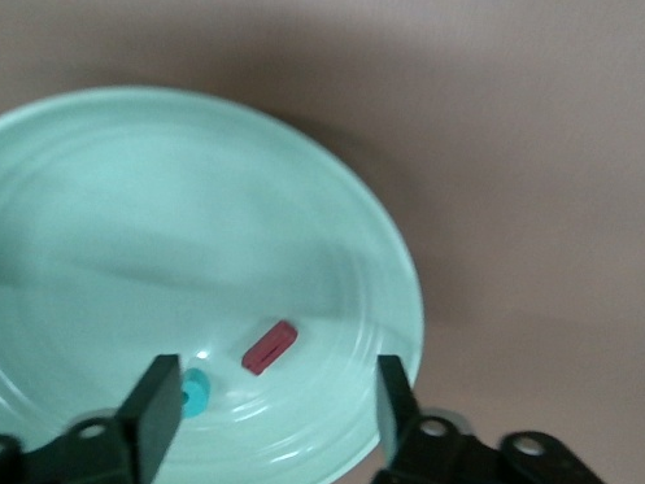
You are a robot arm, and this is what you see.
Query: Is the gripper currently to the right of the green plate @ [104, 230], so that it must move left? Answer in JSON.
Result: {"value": true}
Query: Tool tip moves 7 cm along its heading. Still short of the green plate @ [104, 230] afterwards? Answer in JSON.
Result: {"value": false}
